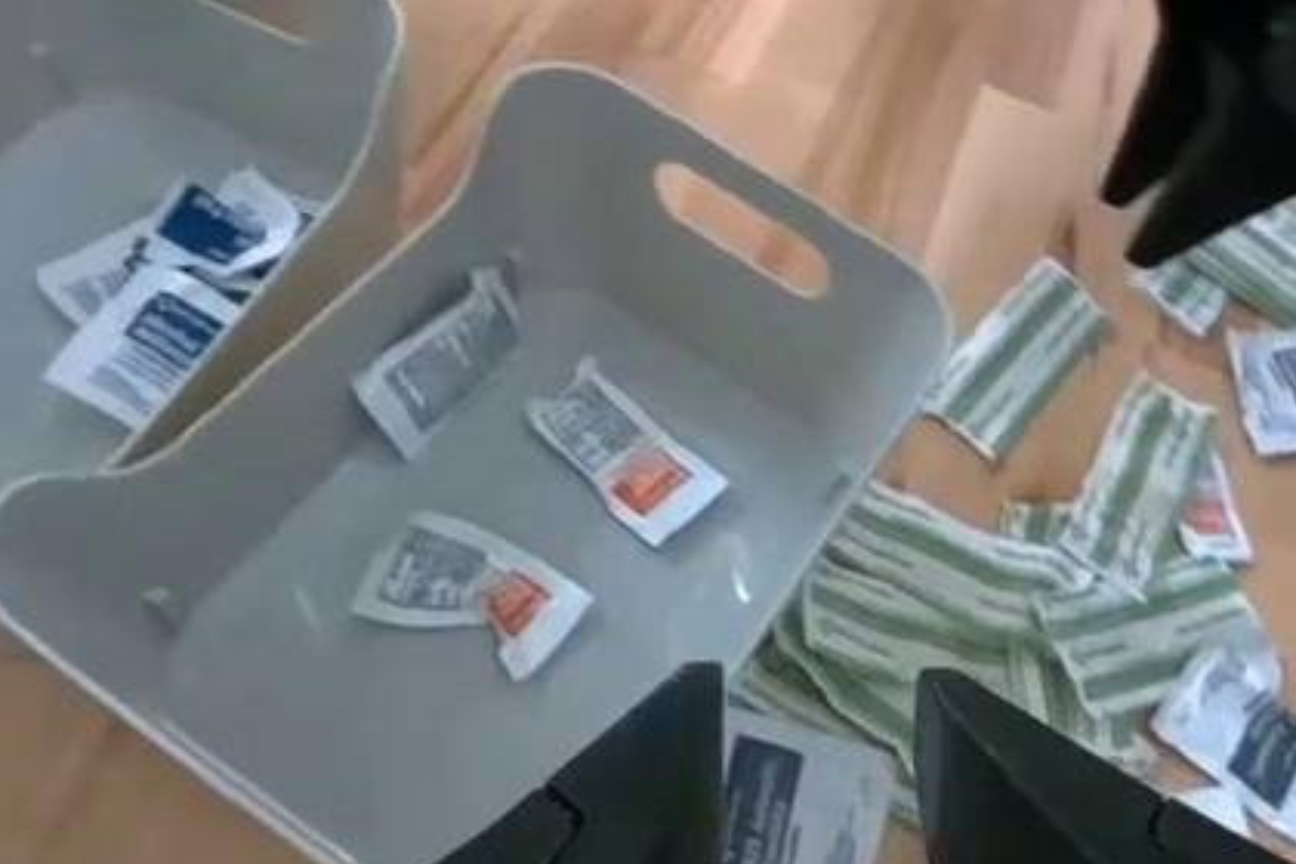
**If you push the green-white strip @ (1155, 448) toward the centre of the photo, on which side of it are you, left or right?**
right

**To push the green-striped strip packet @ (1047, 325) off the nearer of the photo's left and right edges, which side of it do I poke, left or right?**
left

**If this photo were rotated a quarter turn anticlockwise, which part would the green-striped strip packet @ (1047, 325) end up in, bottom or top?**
top

